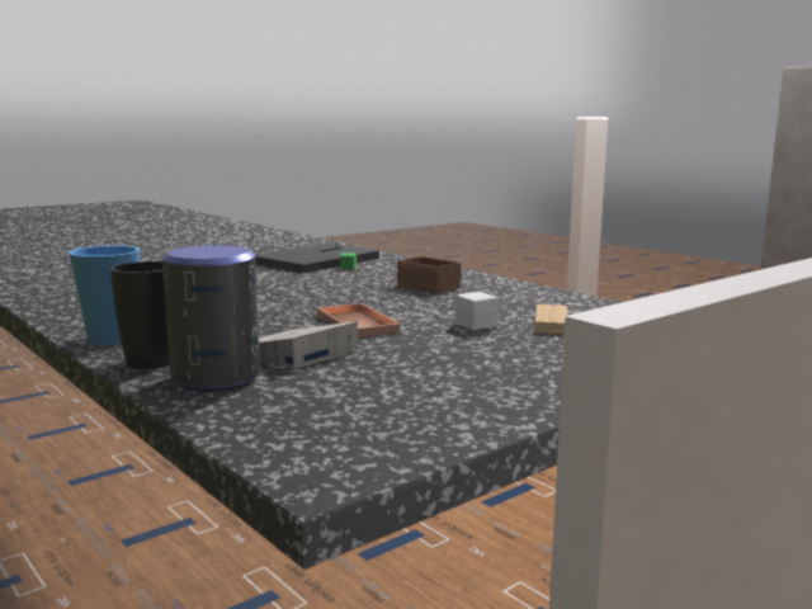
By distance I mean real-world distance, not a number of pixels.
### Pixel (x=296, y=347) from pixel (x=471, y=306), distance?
8.4 inches

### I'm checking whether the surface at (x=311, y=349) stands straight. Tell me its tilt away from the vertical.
0 deg

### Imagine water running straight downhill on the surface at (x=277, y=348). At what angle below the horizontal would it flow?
90 deg

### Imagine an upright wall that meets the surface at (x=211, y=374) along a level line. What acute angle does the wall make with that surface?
0 deg

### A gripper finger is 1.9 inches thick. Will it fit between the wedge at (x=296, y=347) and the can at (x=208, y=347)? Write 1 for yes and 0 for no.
0

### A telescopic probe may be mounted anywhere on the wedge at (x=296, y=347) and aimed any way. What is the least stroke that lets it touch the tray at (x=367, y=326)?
1.0 inches

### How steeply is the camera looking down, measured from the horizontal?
13 deg

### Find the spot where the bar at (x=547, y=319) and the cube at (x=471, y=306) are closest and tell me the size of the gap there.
1.6 inches

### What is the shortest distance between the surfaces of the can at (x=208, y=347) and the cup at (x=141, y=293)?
0.7 inches

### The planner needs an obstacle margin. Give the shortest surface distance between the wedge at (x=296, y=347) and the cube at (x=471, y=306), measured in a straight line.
5.4 inches

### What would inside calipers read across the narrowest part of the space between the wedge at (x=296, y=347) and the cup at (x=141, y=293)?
2.1 inches

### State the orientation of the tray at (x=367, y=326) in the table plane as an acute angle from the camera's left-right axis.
63 deg

